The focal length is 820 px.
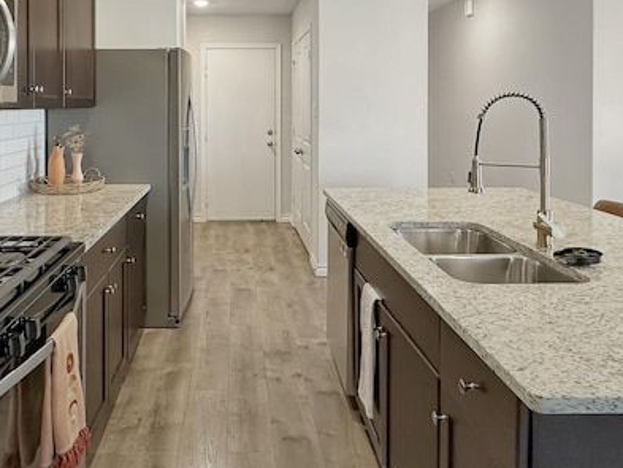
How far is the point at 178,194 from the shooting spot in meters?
4.69

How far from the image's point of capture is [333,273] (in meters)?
3.80

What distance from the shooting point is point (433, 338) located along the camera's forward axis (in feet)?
6.33

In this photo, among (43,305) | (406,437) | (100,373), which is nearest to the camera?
(43,305)

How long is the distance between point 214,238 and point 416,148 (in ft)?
8.83

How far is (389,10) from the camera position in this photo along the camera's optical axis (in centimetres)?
621

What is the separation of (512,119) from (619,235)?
5.05m

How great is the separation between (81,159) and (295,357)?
62.4 inches

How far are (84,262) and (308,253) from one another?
4.57 meters

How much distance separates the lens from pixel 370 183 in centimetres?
633

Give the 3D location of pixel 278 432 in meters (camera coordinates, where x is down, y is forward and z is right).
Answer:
(0.78, 3.28, -0.13)

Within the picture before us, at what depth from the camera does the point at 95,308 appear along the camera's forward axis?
2921 mm

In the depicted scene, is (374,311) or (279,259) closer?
(374,311)

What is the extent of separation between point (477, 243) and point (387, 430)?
2.63 feet

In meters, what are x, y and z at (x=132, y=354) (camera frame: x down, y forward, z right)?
(0.59, 3.98, -0.87)

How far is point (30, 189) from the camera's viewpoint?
407cm

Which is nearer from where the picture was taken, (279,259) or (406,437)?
(406,437)

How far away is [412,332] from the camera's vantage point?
2151 millimetres

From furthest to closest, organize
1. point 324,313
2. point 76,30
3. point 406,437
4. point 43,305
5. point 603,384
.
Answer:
point 324,313
point 76,30
point 406,437
point 43,305
point 603,384

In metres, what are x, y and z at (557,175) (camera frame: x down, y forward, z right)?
(-0.47, 6.77, 1.95)

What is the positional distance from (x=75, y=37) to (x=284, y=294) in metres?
2.47

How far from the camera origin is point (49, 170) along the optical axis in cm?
413

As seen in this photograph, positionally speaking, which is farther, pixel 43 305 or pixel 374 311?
pixel 374 311
